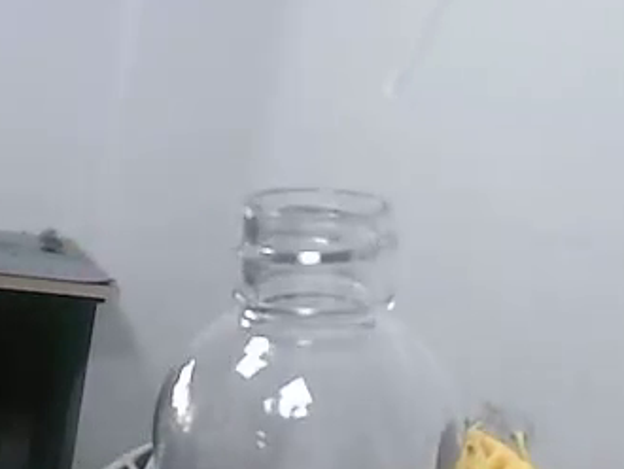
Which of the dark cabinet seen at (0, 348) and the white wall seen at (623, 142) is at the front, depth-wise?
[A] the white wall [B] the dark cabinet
A
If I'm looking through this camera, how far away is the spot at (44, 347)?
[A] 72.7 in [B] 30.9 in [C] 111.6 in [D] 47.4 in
A
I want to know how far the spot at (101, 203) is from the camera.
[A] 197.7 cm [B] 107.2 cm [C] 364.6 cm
A
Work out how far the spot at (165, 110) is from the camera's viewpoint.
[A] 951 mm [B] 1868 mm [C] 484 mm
B
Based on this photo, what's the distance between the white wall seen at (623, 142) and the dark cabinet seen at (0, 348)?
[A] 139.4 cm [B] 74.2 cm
A
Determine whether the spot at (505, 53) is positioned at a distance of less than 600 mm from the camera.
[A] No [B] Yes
A
